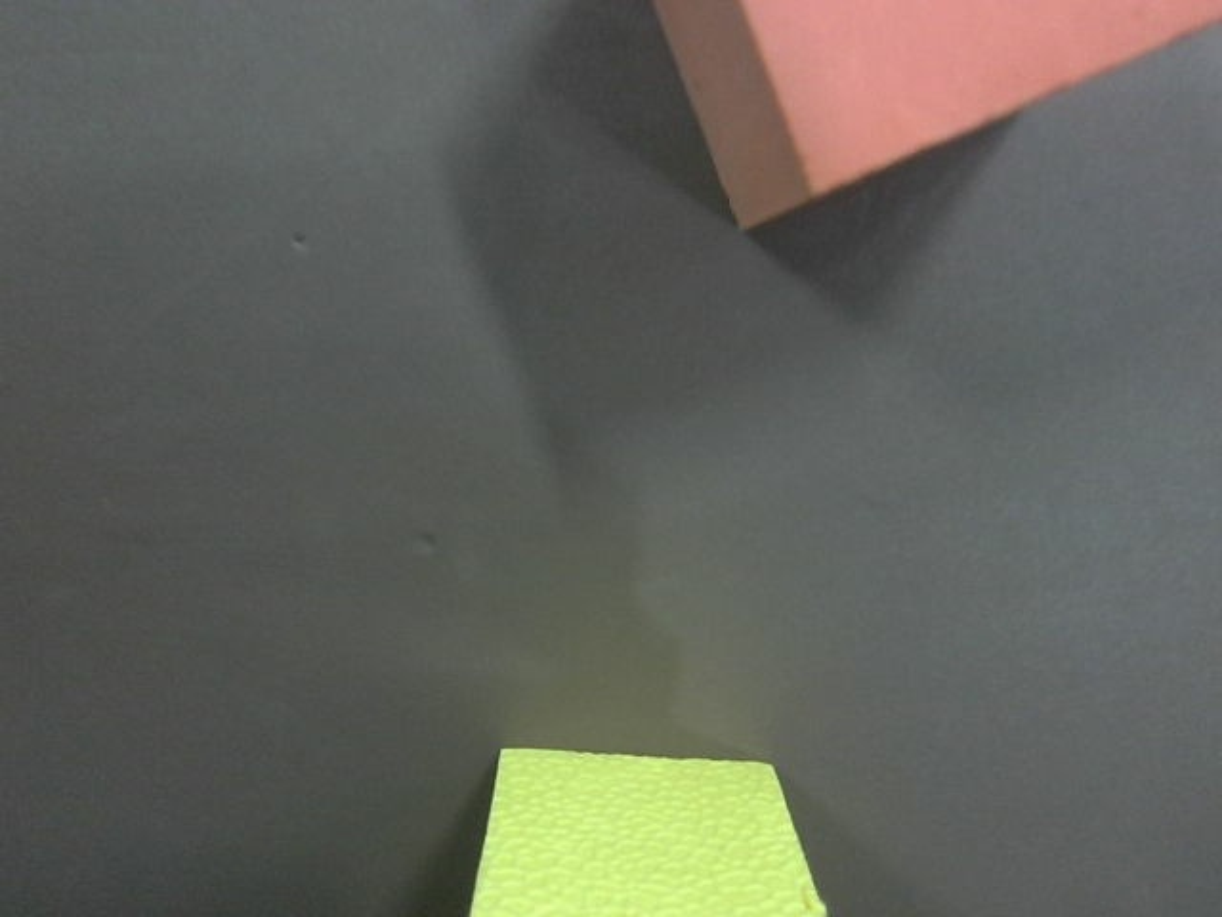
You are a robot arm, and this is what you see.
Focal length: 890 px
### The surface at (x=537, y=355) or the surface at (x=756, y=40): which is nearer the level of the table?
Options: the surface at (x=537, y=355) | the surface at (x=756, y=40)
the surface at (x=537, y=355)

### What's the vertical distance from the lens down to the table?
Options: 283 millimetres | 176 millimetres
176 millimetres

